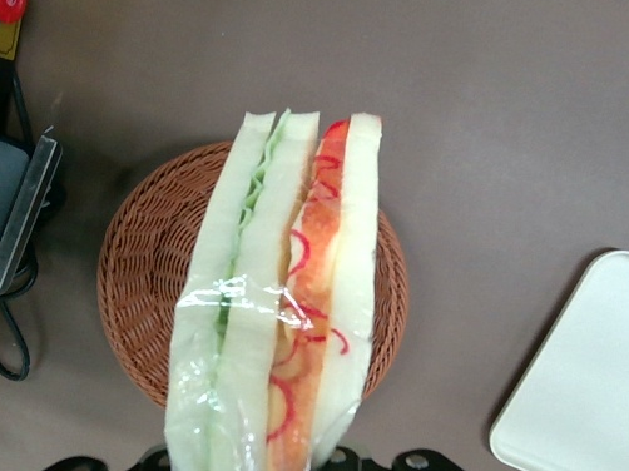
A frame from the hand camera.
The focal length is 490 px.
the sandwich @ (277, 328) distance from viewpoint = 4 inches.
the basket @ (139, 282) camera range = 19 inches.
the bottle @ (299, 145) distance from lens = Not in view.
